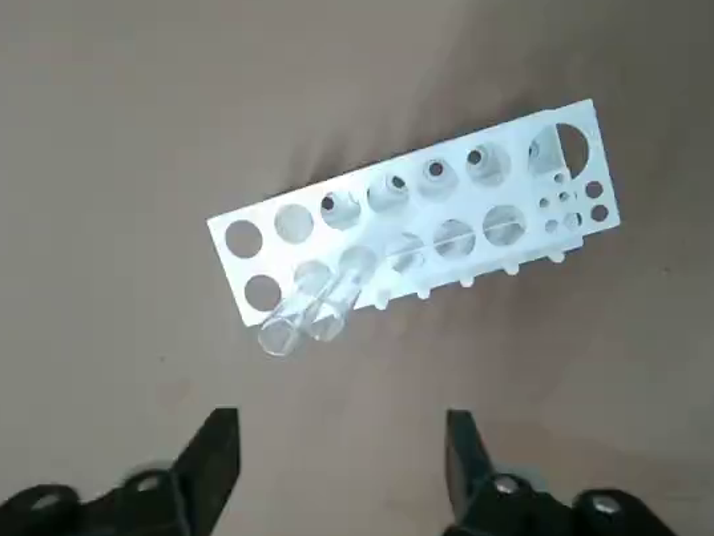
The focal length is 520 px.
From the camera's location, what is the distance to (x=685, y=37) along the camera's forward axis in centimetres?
32.5

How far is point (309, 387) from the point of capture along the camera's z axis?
1.392ft

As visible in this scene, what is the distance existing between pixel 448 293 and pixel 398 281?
0.106 meters

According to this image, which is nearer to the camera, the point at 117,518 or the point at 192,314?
the point at 117,518

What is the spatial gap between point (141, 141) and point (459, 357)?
294 mm

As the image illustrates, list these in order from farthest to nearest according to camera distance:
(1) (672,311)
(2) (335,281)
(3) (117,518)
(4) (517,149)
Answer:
(1) (672,311) > (2) (335,281) > (4) (517,149) > (3) (117,518)

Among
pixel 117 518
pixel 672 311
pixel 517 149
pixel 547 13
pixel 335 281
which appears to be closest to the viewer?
pixel 117 518

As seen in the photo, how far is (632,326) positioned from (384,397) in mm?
196

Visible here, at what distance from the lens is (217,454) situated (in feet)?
0.420

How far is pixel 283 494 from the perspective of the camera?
1.488ft

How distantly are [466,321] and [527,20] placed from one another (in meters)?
0.214

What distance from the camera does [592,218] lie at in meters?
0.269

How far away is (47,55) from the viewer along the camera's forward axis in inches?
15.25

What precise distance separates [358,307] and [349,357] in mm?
44

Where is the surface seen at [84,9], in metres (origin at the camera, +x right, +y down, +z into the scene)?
(-0.198, -0.188, 0.375)

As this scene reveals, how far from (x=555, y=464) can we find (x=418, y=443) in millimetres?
111

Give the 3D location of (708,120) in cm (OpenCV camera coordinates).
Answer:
(23.5, -9.9, 33.4)

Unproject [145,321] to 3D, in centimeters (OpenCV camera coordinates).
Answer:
(-17.4, 4.4, 43.0)

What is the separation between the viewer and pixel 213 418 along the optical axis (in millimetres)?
141

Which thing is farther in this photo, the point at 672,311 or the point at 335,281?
the point at 672,311

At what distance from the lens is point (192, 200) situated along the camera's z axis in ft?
1.308

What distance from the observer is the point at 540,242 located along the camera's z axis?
0.902 ft

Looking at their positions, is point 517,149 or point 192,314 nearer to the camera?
point 517,149
